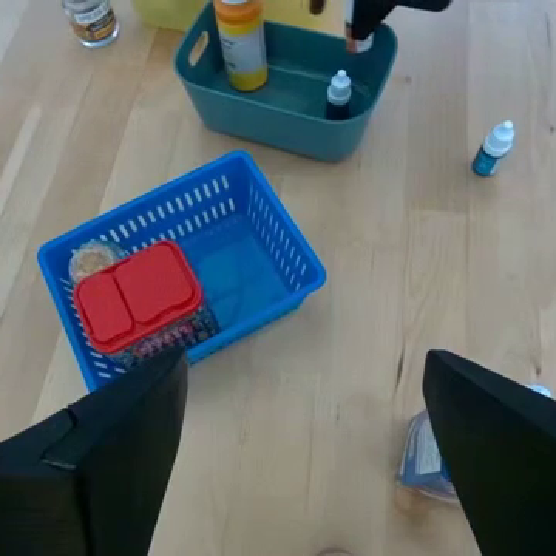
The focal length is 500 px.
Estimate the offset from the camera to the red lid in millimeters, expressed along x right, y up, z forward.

(-63, -6, 271)

